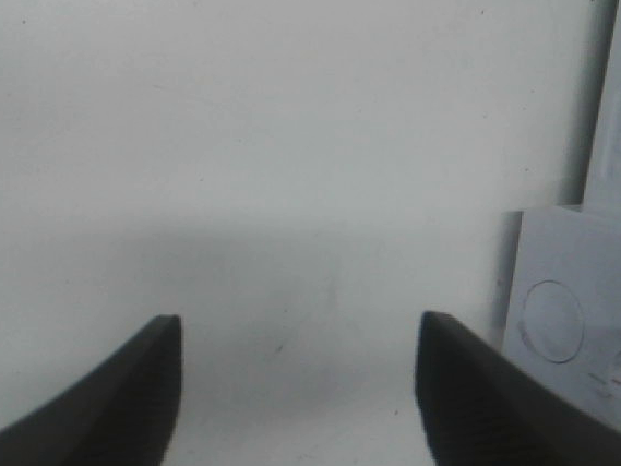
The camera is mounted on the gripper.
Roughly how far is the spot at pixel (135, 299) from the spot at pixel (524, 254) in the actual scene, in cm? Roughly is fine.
I'd say 18cm.
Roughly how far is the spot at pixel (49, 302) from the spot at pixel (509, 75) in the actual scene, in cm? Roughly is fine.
I'd say 23cm.
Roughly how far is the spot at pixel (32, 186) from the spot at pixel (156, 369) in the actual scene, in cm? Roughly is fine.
I'd say 14cm.
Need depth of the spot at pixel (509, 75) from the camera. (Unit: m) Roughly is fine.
0.27m, roughly.
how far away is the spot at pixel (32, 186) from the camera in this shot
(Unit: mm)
Estimated at 210mm.
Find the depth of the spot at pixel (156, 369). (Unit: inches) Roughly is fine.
Estimated at 4in.
